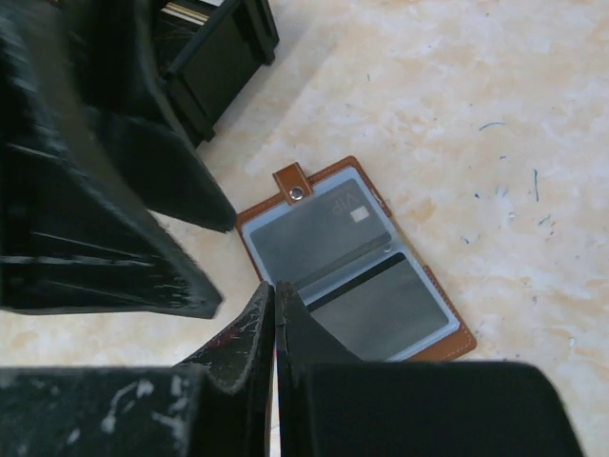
> From the viewpoint of this shot, is the surface at column 434, row 79 under 20 cm away? Yes or no?
no
> The surface at column 31, row 310: how much farther than the surface at column 65, row 93 (cm)?
2.9 cm
> Find the depth of the surface at column 498, row 137. [cm]
30.2 cm
> Can you tell how far the surface at column 88, row 194 is from the camera (cm)?
12.3 cm
> Straight-line distance, the surface at column 88, row 194 to the surface at column 65, row 93 (cm)?
3.0 cm
> Please tell me the depth of the surface at column 120, row 188 as seen from the camera. [cm]
13.3 cm
